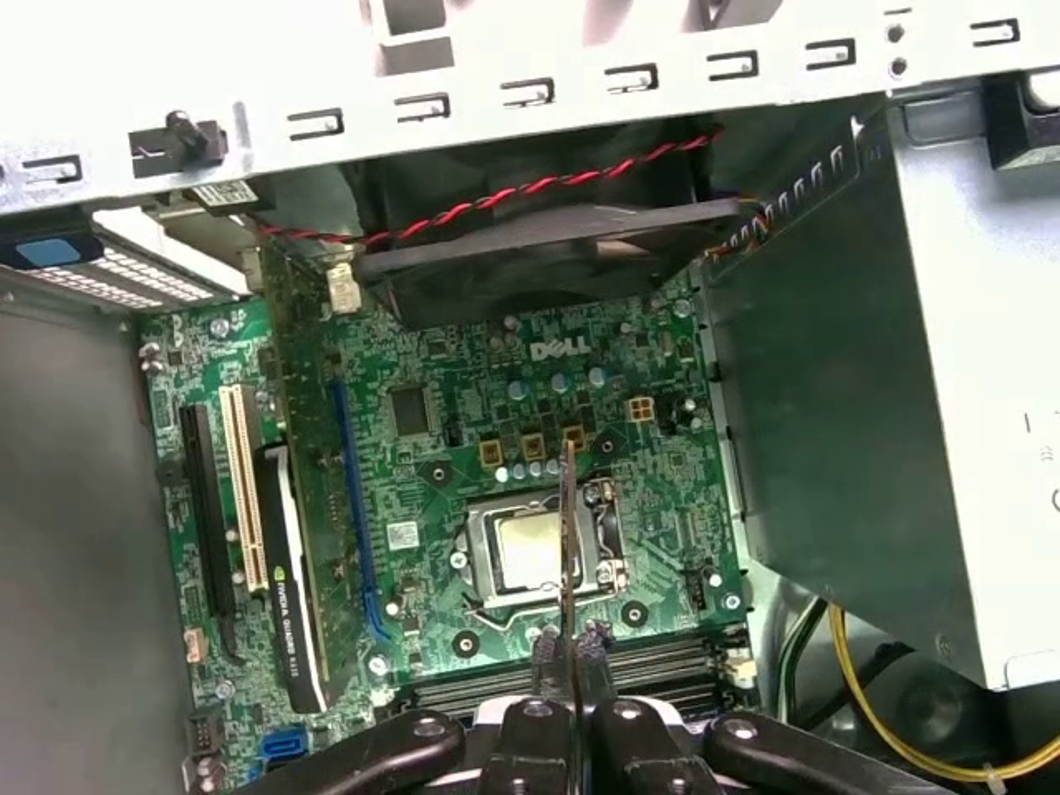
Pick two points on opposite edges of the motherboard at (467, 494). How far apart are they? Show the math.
Physical size ≈ 24.2 cm
Edge pixels: (172, 532), (719, 463)
Apparent size = √((719 − 172)² + (532 − 463)²) = 551 px
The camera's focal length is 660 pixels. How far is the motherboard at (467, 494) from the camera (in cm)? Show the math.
Depth = focal length × physical size ÷ apparent size = 660 × 24.2 ÷ 551 = 29.0 cm
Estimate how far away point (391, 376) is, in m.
0.29
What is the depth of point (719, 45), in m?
0.14
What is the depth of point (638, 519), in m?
0.29
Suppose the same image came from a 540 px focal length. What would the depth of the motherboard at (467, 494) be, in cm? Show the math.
Depth = focal length × physical size ÷ apparent size = 540 × 24.2 ÷ 551 = 23.7 cm
